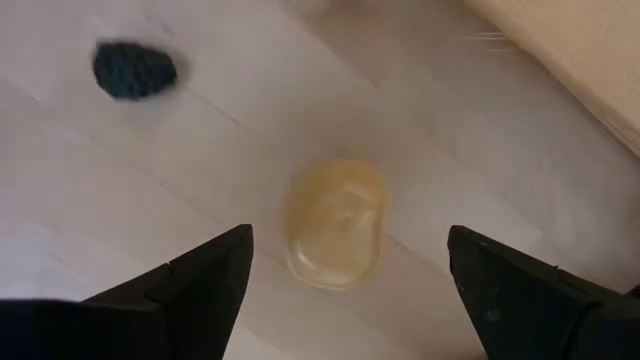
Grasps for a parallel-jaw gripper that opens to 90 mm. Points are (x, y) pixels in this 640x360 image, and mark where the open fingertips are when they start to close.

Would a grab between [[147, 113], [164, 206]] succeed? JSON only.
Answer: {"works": false, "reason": "misses"}

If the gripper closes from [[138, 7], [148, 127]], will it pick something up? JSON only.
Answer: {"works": true}

